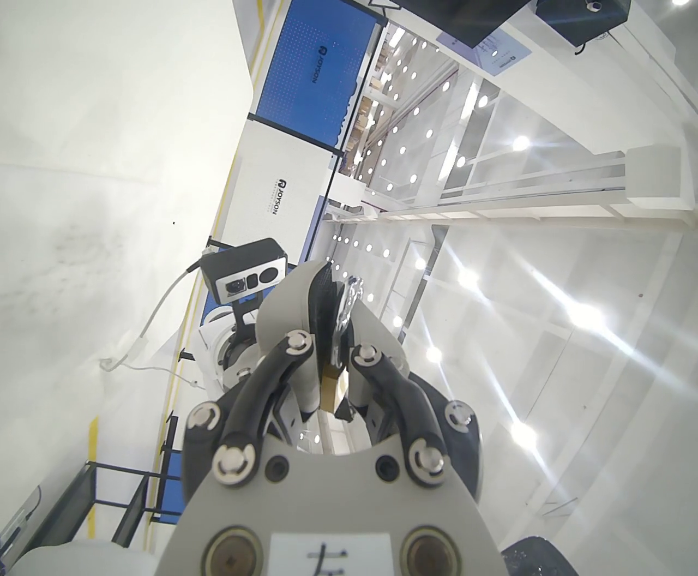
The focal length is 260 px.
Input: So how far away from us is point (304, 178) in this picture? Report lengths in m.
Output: 3.01 m
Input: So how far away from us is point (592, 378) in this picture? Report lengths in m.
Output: 4.60 m
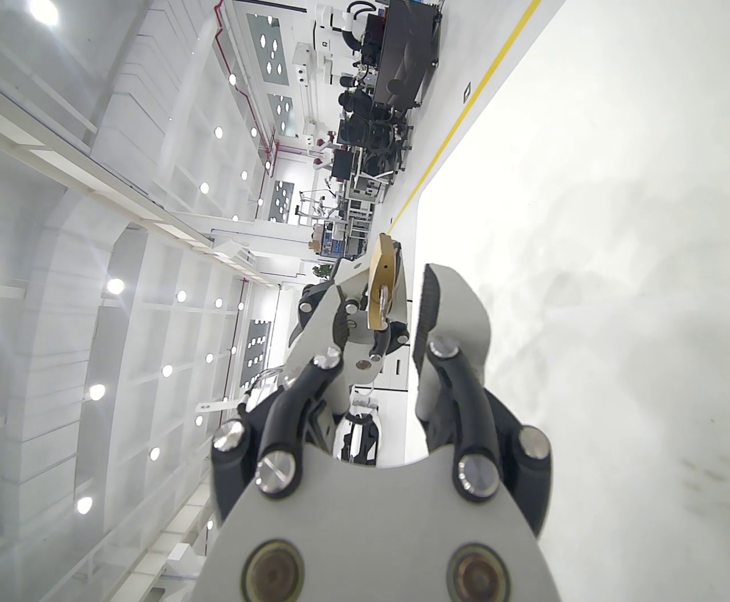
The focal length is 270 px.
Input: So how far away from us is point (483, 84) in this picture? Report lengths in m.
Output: 1.91 m
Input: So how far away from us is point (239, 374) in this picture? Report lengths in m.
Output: 6.12 m
